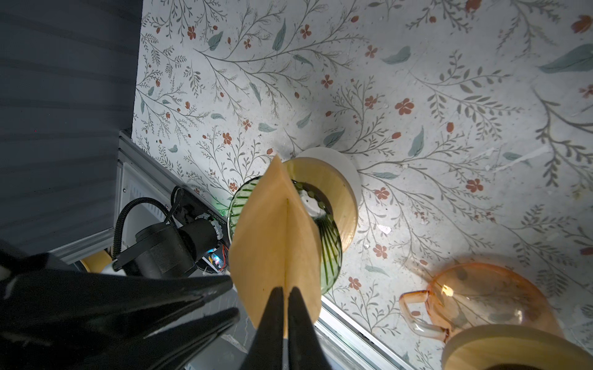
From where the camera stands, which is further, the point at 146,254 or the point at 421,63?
the point at 146,254

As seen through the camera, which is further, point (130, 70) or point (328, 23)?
point (130, 70)

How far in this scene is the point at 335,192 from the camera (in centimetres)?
17.6

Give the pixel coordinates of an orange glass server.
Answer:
(481, 294)

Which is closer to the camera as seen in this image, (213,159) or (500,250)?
(500,250)

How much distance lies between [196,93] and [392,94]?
0.982ft

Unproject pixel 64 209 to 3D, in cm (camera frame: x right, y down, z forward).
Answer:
(-49.4, 6.0, 46.2)

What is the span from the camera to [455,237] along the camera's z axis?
234 millimetres

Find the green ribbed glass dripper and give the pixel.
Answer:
[332,253]

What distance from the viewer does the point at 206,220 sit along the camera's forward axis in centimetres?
38.5

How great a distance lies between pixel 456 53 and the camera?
201 mm

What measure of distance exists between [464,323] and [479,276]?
2.63 inches

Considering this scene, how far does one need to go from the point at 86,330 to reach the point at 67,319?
1.7 centimetres

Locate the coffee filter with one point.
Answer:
[275, 244]

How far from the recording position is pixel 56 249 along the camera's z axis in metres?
0.487

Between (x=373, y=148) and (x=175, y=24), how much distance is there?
360 mm

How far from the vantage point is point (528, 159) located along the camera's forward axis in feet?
0.639

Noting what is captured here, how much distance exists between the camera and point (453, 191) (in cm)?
22.6

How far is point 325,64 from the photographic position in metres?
0.254

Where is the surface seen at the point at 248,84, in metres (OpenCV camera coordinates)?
(-0.056, -0.132, 0.306)
